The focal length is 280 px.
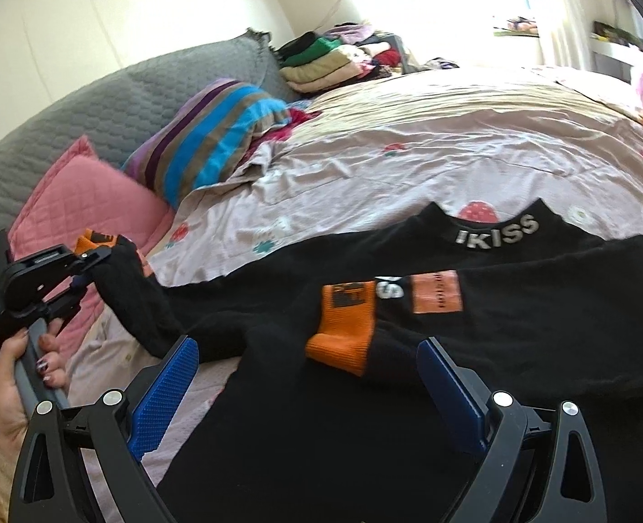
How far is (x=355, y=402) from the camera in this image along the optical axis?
18.2 centimetres

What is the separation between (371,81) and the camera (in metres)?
1.300

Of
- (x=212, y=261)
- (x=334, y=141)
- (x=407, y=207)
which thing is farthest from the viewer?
(x=334, y=141)

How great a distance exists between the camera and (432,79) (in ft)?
3.184

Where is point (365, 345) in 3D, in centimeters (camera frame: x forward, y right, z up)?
(20.2, 3.4, -6.3)

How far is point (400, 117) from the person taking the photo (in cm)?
65.7

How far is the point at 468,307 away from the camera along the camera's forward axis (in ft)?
0.682

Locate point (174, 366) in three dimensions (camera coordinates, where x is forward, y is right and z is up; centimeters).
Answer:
(8.9, -5.5, -3.9)

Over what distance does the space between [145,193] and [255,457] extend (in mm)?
707

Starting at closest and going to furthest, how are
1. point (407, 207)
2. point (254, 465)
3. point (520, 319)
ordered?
point (254, 465) → point (520, 319) → point (407, 207)

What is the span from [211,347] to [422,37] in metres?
2.702

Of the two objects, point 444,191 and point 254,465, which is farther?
point 444,191

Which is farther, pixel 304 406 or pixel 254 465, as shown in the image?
pixel 304 406

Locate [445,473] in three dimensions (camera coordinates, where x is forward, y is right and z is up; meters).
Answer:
(0.121, 0.078, -0.129)

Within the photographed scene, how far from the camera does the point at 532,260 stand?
0.694ft

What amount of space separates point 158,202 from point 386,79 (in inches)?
50.39

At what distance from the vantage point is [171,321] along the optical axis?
279mm

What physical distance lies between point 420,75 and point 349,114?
26.16 inches

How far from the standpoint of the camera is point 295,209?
441mm

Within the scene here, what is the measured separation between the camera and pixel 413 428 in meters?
0.153

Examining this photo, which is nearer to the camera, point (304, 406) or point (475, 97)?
point (304, 406)

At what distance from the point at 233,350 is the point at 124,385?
0.184m

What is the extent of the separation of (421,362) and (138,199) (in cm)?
74.6
